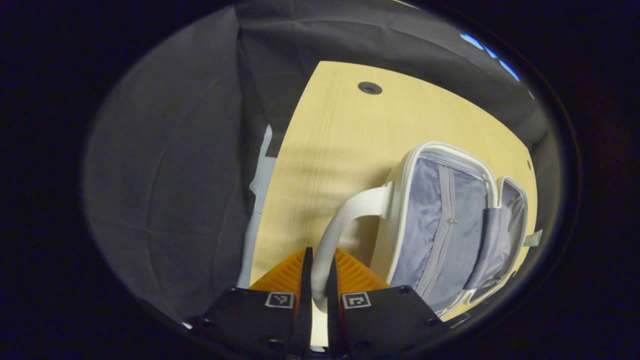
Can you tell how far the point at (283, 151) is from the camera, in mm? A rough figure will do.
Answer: 272
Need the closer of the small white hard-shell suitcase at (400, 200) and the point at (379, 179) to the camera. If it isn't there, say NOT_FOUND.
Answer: small white hard-shell suitcase at (400, 200)
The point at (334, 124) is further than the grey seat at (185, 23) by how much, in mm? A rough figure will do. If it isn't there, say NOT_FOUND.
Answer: NOT_FOUND
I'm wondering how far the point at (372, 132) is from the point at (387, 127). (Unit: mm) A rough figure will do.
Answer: 38
